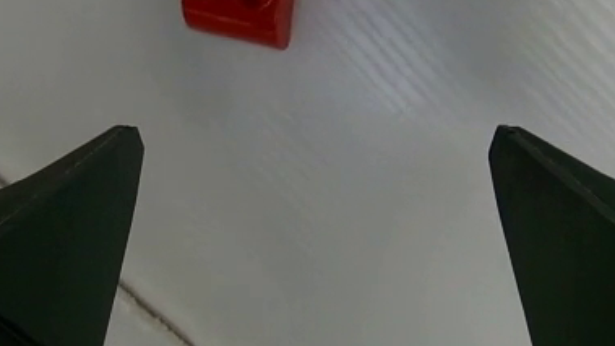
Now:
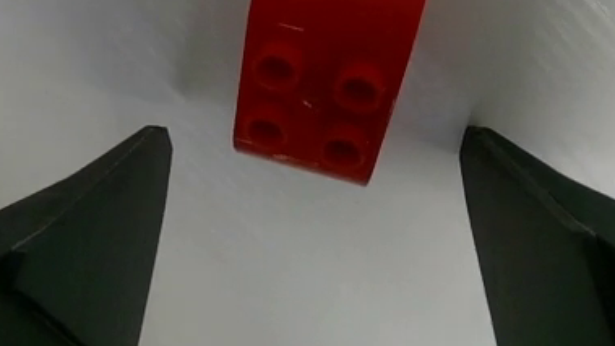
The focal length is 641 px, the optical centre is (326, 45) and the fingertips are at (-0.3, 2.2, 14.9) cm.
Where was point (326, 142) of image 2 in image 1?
out of view
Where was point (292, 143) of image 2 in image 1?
out of view
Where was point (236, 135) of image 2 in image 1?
[184, 6]
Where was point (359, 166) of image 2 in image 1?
[262, 9]
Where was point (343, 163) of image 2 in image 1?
[251, 7]
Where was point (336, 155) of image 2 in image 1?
[247, 2]
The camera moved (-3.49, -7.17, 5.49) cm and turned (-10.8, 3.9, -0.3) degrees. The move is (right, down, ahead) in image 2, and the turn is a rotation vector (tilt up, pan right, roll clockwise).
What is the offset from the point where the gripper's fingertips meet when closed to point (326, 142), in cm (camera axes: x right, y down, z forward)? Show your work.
In image 1: out of view, so can't triangulate
Estimated depth ~ 12.9 cm
Right of the camera = (x - centre x) * depth / focal length = (326 - 326) * 12.9 / 641 = 0.0 cm
Down from the camera = (y - centre y) * depth / focal length = (142 - 45) * 12.9 / 641 = 2.0 cm
Offset = (right, down, depth) - fingertips = (0.0, 2.0, 12.9) - (-0.3, 2.2, 14.9) = (0.3, -0.2, -2.0) cm
If I closed now, would that point be between the fingertips? maybe
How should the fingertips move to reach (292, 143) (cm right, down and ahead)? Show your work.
In image 1: out of view, so can't triangulate
Estimated depth ~ 13.2 cm
Right of the camera = (x - centre x) * depth / focal length = (292 - 326) * 13.2 / 641 = -0.7 cm
Down from the camera = (y - centre y) * depth / focal length = (143 - 45) * 13.2 / 641 = 2.0 cm
Offset = (right, down, depth) - fingertips = (-0.7, 2.0, 13.2) - (-0.3, 2.2, 14.9) = (-0.4, -0.2, -1.7) cm
If I closed now, would that point be between the fingertips? maybe
